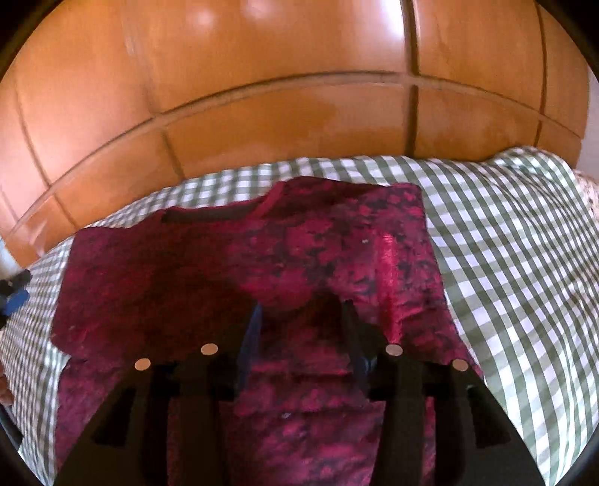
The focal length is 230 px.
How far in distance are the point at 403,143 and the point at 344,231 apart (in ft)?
0.897

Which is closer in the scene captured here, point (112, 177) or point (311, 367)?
point (311, 367)

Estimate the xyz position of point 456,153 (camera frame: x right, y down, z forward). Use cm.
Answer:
(29.8, -18.1, 31.9)

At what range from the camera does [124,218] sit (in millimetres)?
309

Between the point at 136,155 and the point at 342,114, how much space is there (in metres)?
0.329

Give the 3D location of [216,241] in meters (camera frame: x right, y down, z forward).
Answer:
(-0.060, -0.007, 0.168)

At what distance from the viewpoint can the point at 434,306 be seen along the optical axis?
0.131m

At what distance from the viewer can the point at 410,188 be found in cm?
16.1

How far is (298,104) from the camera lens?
10.46 inches

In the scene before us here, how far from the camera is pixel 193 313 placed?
0.441 feet

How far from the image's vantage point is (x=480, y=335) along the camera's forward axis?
12.7 cm

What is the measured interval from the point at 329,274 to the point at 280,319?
3.8 centimetres

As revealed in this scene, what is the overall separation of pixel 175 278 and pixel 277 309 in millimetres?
87

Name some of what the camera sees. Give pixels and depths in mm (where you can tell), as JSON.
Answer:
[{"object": "green-checked sheet", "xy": [505, 262]}, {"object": "wooden headboard", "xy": [262, 112], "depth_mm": 270}]

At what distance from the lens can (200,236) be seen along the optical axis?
0.177 meters

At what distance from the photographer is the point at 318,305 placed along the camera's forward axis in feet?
0.407

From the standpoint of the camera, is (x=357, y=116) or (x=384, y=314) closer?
(x=384, y=314)
